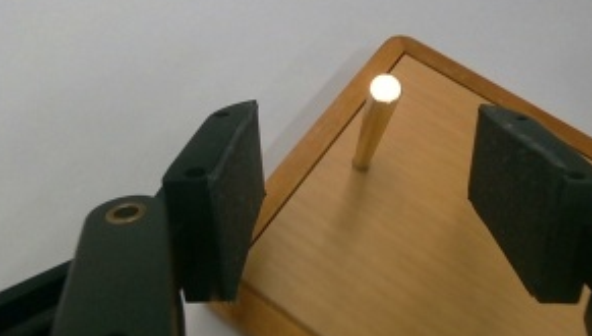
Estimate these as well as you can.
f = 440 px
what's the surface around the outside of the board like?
a plain, pale grey surface
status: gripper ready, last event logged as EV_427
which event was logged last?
the last event logged was EV_427.
0.3 meters: is the board at (416, 251) farther than that from the camera? Answer yes or no.
No.
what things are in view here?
there's a wooden board with a raised edge, a light wooden peg standing on it, and the dark jaws of a gripper.
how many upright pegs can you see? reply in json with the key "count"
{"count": 1}
which one closer to camera, point (534, 253) or the short wooden peg at (375, 121)? Reply in plain English.
The closer one is point (534, 253).
Point (491, 163) is how far from the camera (metres)? Reply in plain English.
That's 0.098 meters.
In this picture, how far from the camera is point (544, 90) (metres)? Reply in plain English.
The camera is 0.188 meters from point (544, 90).
